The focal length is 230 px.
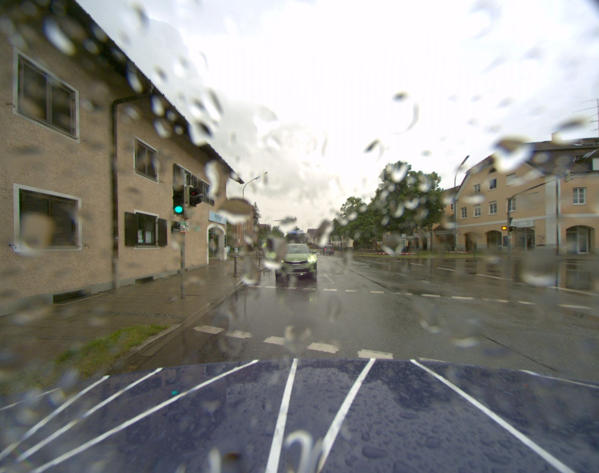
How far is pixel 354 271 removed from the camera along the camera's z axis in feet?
41.5

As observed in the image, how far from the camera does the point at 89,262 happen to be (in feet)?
20.7

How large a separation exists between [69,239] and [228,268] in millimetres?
8642

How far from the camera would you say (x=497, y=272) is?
30309mm

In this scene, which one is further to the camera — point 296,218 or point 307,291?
point 296,218

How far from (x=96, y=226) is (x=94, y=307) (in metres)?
2.37

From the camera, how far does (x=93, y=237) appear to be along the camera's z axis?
6.46 m

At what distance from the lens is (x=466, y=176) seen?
3291cm

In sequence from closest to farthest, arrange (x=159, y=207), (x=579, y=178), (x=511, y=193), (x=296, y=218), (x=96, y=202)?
(x=96, y=202) < (x=159, y=207) < (x=579, y=178) < (x=511, y=193) < (x=296, y=218)

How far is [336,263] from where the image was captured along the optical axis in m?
17.5

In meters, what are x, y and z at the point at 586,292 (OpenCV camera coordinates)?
(27.98, 5.47, 22.37)

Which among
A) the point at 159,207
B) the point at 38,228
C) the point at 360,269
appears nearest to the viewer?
the point at 38,228

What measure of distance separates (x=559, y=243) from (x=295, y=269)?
28.8 m

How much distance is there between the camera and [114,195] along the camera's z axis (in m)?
7.22

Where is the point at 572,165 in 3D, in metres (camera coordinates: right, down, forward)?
(27.56, -7.10, 23.62)

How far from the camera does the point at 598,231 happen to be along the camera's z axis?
2216 centimetres

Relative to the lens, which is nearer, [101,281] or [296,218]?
[101,281]

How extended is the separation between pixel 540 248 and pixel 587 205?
5222 millimetres

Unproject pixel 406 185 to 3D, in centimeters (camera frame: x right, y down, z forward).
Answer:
(1486, -704, 3216)

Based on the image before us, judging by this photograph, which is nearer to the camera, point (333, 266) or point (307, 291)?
point (307, 291)

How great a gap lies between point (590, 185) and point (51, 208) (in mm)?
38151

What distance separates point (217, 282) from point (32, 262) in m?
5.18

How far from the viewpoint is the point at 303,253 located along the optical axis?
452 inches
